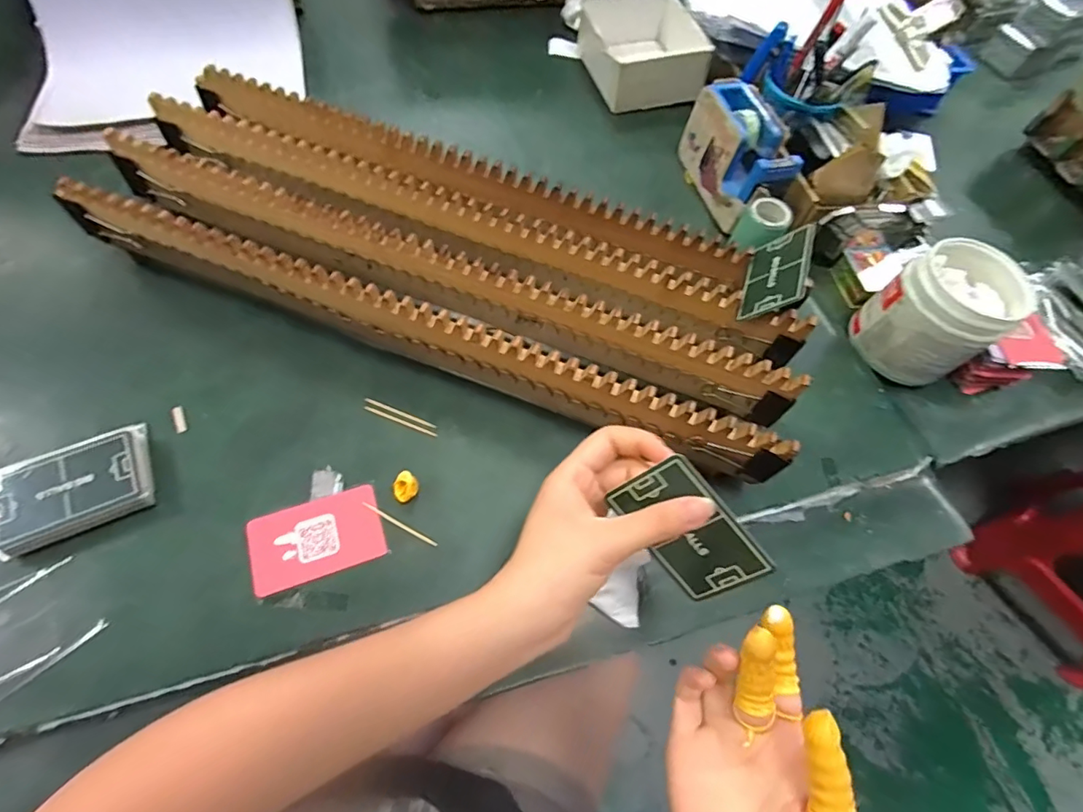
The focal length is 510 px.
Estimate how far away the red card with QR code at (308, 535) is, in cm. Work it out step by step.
Opposite edges: (248, 562), (379, 518)
Real span ≈ 9.6 cm
Span in the image = √((379 - 248)² + (562 - 518)²) = 138 px
Distance = focal length × real span / span in the image = 510 × 9.6 / 138 = 35.5 cm
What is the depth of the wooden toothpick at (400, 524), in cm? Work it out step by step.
Opposite edges: (364, 503), (437, 546)
Real span ≈ 6.0 cm
Span in the image = √((437 - 364)² + (546 - 503)²) = 85 px
Distance = focal length × real span / span in the image = 510 × 6.0 / 85 = 36.0 cm
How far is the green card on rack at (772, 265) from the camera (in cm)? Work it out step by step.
Opposite edges: (815, 223), (738, 319)
Real span ≈ 9.5 cm
Span in the image = √((815 - 738)² + (319 - 223)²) = 123 px
Distance = focal length × real span / span in the image = 510 × 9.5 / 123 = 39.4 cm
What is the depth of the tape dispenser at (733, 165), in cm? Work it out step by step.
Opposite edges: (706, 85), (784, 186)
Real span ≈ 13.2 cm
Span in the image = √((784 - 706)² + (186 - 85)²) = 128 px
Distance = focal length × real span / span in the image = 510 × 13.2 / 128 = 52.6 cm
